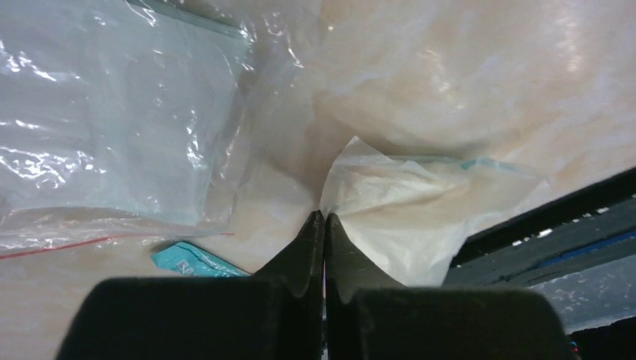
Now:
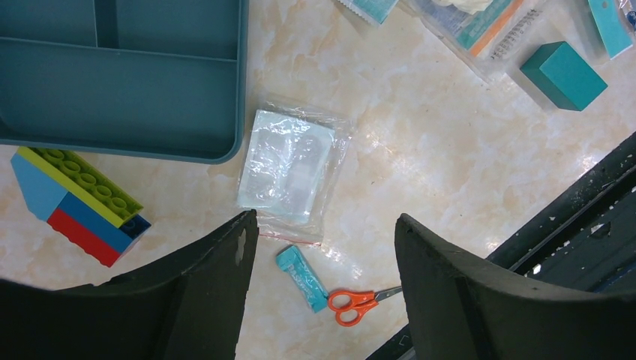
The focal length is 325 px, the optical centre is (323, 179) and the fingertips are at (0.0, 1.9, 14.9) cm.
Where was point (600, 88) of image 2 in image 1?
out of view
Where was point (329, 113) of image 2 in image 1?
out of view
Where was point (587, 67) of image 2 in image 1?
out of view
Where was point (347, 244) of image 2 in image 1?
[283, 229]
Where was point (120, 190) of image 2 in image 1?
out of view
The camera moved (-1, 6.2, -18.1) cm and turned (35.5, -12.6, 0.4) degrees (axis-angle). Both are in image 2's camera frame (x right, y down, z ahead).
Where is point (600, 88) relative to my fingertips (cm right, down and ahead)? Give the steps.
Same point in image 1: out of view, so can't triangulate
Depth ≈ 23.8 cm
Right of the camera ≈ 20.6 cm
Down from the camera ≈ -6.8 cm
From the fingertips = (right, down, depth) - fingertips = (20.6, -6.8, 23.8) - (0.0, 1.9, 14.9) = (20.6, -8.7, 8.9) cm
Between the fingers? no
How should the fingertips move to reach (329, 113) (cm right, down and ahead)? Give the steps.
Same point in image 1: out of view, so can't triangulate
Depth ≈ 27.2 cm
Right of the camera = (x - centre x) · depth / focal length = (329 - 323) · 27.2 / 325 = 0.5 cm
Down from the camera = (y - centre y) · depth / focal length = (113 - 179) · 27.2 / 325 = -5.5 cm
From the fingertips = (right, down, depth) - fingertips = (0.5, -5.5, 27.2) - (0.0, 1.9, 14.9) = (0.5, -7.4, 12.3) cm
Between the fingers? no
